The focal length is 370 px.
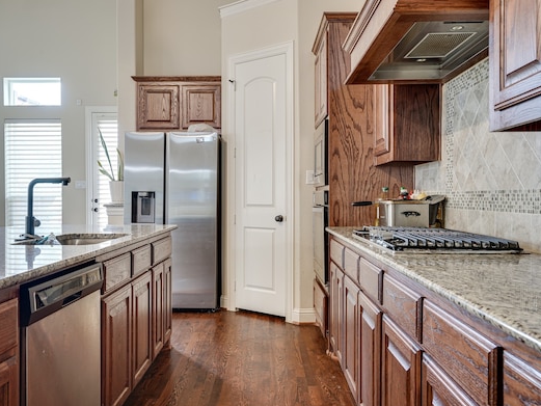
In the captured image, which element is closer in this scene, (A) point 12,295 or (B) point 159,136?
(A) point 12,295

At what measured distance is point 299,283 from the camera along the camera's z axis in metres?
3.34

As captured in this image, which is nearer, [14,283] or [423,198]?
[14,283]

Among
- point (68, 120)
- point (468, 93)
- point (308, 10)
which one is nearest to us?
point (468, 93)

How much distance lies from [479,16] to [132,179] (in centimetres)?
328

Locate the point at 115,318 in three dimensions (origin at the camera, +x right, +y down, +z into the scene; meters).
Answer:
(-0.70, 0.52, 1.67)

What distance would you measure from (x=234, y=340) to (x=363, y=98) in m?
2.08

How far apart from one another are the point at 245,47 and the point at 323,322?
2.68m

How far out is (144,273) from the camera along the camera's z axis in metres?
2.10

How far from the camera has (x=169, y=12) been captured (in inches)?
174

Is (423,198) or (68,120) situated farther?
(68,120)

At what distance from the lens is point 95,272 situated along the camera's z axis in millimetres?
1418

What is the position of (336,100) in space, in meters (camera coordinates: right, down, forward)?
(0.47, -0.74, 2.68)

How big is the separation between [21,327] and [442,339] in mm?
1111

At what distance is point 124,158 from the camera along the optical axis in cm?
387

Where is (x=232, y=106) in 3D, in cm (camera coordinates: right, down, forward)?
(-39, -98, 375)

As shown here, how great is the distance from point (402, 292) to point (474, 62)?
1.30 m

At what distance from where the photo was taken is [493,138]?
5.53 feet

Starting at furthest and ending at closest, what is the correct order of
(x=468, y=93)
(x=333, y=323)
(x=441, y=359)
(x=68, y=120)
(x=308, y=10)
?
(x=68, y=120) > (x=308, y=10) > (x=333, y=323) > (x=468, y=93) > (x=441, y=359)

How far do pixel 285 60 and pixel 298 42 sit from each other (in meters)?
0.20

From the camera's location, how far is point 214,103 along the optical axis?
424 cm

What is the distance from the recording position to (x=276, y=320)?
3.40m

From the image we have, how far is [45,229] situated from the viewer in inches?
86.6
